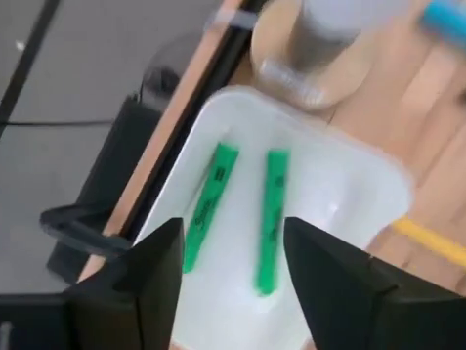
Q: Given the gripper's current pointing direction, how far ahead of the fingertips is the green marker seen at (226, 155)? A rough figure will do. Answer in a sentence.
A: The green marker seen at (226, 155) lies ahead of the gripper tips, along the gripper axis, by 6 inches.
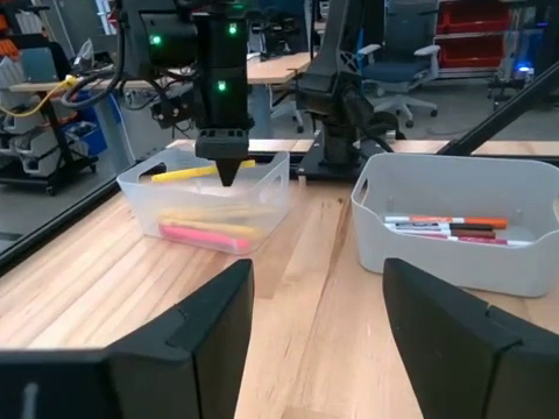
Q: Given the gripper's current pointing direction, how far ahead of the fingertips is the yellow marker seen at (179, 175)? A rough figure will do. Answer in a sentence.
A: The yellow marker seen at (179, 175) lies ahead of the gripper tips, along the gripper axis, by 16 inches.
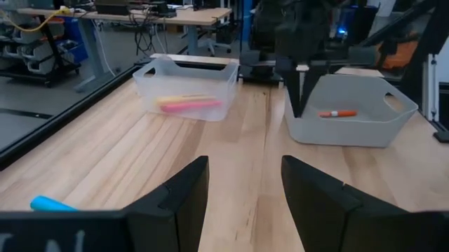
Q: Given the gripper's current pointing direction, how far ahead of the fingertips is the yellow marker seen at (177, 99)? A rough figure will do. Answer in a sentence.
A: The yellow marker seen at (177, 99) lies ahead of the gripper tips, along the gripper axis, by 14 inches.
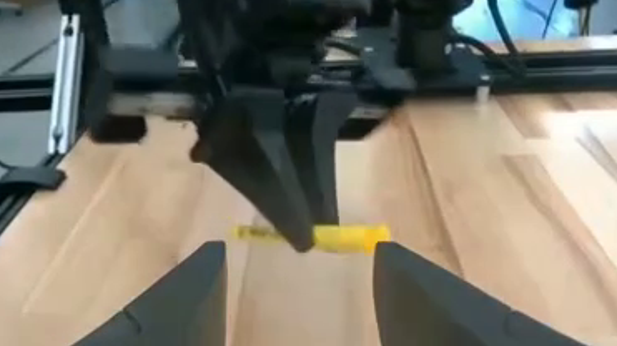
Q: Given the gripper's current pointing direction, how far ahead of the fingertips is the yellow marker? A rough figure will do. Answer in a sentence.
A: The yellow marker lies ahead of the gripper tips, along the gripper axis, by 5 inches.
